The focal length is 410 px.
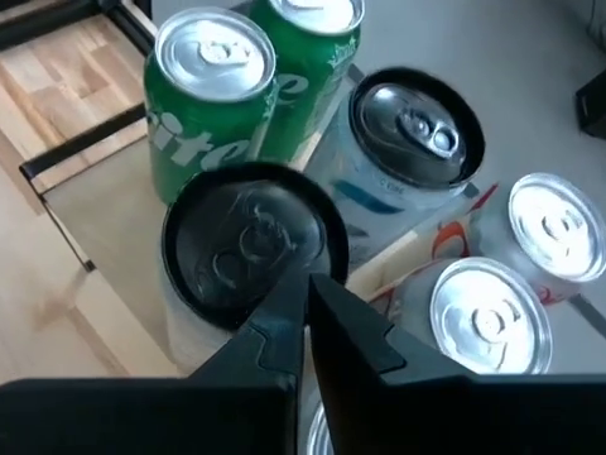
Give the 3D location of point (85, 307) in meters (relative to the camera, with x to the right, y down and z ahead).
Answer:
(-0.202, 0.074, 0.366)

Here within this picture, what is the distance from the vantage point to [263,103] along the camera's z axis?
0.609 feet

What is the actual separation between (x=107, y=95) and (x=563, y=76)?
2351 mm

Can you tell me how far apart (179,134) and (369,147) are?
0.092 meters

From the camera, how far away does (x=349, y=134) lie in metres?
0.144

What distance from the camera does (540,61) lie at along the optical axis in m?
2.133

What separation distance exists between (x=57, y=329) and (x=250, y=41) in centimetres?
31.1

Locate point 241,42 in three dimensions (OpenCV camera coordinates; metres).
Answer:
(-0.028, -0.085, 0.186)

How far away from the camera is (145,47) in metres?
0.484

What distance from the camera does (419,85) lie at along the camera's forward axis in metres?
0.158

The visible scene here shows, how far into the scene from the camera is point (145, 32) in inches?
19.34

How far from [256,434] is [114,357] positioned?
376mm

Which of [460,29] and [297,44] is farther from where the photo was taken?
[460,29]

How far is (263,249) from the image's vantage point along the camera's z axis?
0.117 metres

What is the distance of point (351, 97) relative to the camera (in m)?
0.148

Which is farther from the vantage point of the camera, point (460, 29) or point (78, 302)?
point (460, 29)

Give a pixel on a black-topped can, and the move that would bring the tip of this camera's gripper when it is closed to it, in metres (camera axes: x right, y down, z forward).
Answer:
(246, 247), offset (-0.019, -0.012, 0.008)

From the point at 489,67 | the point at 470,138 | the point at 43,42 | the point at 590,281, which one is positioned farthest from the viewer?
the point at 489,67
